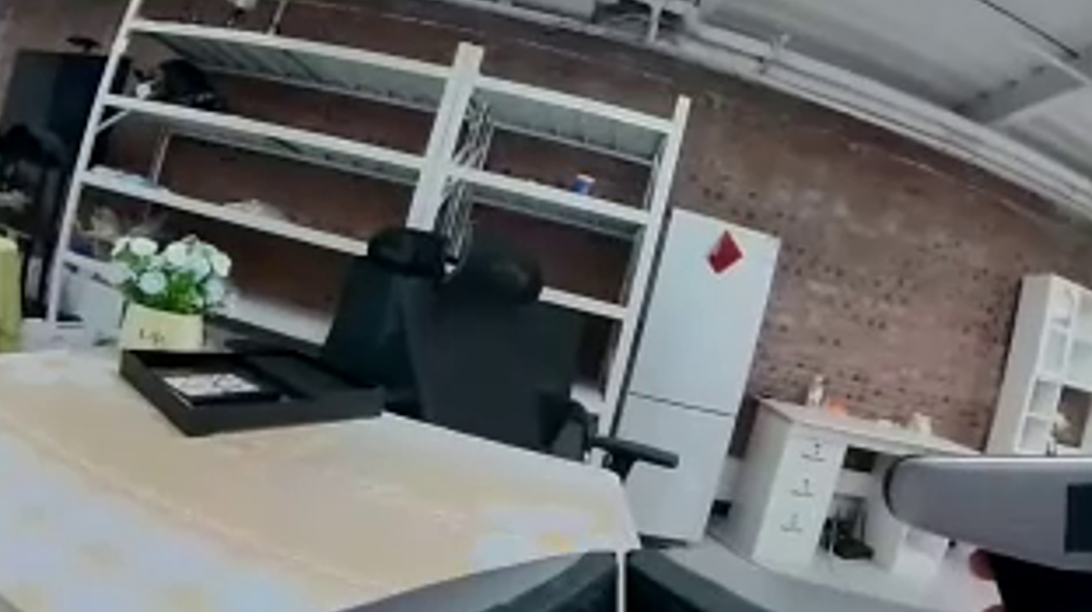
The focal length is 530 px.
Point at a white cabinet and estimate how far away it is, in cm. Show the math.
Pixel: (698, 347)
Endpoints: (632, 363), (744, 394)
Size in pixels = √((744 − 632)² + (394 − 363)²) = 116 px
Real size ≈ 52.4 cm
Distance = focal length × real size ÷ size in pixels = 530 × 52.4 ÷ 116 = 239.4 cm
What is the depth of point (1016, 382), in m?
2.882
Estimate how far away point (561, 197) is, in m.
2.197
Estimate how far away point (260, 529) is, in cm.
36.4
